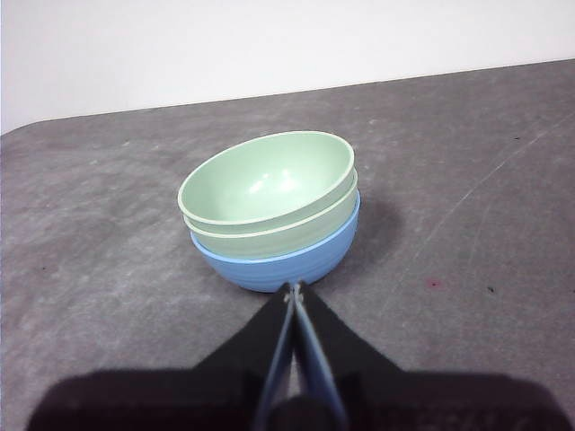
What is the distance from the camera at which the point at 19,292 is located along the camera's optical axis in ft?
1.265

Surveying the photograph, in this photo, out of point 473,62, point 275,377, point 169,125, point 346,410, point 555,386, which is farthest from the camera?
point 169,125

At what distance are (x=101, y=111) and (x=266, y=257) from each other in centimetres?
76.8

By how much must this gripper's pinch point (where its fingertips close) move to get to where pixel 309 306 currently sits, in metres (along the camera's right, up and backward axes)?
(0.004, 0.001, 0.024)

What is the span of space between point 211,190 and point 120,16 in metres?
0.593

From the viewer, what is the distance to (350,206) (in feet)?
0.939

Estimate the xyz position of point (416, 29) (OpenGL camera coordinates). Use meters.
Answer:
(0.197, 0.300, -0.660)

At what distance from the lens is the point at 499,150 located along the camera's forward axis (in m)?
0.439

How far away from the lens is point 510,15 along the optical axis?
61.9 cm

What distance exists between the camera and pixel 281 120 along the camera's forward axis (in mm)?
660

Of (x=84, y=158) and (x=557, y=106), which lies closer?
(x=557, y=106)

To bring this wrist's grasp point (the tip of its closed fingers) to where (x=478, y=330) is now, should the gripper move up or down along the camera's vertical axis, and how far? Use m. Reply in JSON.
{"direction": "down", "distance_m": 0.048}

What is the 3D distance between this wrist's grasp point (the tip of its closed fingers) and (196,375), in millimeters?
78

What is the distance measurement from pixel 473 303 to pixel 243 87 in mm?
633

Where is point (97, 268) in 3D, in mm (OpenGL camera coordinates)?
(-192, -52, -396)

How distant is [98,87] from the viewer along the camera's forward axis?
33.31 inches

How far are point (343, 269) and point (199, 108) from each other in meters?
0.601

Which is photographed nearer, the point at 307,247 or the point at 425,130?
the point at 307,247

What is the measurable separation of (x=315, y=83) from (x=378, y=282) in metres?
0.530

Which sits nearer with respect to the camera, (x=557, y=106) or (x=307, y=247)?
(x=307, y=247)

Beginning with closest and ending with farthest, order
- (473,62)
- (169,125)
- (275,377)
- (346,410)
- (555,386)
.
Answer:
(346,410), (275,377), (555,386), (473,62), (169,125)

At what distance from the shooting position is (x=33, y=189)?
60.6cm

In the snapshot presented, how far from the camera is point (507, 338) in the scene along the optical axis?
0.811ft

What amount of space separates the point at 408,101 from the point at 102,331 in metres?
0.514

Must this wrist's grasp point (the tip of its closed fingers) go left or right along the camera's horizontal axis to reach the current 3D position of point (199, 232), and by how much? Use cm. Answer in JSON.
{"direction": "left", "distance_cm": 6.5}

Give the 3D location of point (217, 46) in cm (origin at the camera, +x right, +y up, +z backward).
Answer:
(-14.1, 30.9, -74.7)

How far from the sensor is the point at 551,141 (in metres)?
0.434
